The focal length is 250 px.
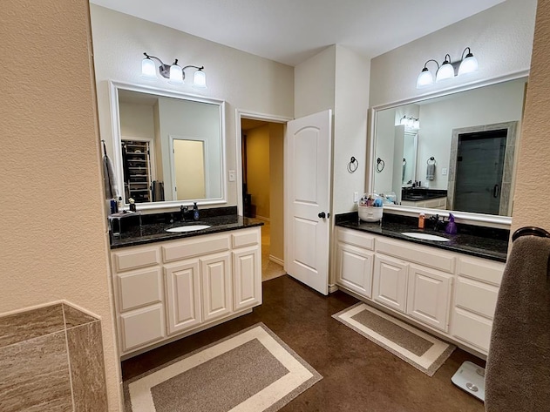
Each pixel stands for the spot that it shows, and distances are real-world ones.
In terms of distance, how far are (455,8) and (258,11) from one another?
5.11 ft

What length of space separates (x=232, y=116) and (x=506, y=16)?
7.86 ft

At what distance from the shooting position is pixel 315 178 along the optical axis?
2755 mm

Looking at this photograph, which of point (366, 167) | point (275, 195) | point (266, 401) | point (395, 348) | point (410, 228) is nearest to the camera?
point (266, 401)

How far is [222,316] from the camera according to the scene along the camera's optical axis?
2.20m

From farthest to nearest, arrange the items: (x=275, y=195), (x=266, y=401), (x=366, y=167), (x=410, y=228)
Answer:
(x=275, y=195), (x=366, y=167), (x=410, y=228), (x=266, y=401)

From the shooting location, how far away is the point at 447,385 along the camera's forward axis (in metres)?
1.62

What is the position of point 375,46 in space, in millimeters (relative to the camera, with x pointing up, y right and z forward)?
(1642, 1031, 2571)

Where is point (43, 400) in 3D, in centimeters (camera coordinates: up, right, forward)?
(-44, -53, 57)

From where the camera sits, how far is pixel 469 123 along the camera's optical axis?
2.22 m

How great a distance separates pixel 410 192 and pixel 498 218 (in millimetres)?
790

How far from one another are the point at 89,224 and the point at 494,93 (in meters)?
2.82

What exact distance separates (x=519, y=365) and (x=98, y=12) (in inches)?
120

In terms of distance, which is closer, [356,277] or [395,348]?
[395,348]

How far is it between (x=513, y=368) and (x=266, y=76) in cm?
303

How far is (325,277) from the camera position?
9.00ft

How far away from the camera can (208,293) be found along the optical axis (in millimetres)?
2100

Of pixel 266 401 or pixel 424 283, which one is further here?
pixel 424 283

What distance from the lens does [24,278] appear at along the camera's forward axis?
54 centimetres

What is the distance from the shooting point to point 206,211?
2.62m

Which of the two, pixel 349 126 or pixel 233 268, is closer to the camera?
pixel 233 268

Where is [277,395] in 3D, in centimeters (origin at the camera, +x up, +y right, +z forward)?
(-117, 2, 154)

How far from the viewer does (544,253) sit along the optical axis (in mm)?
550
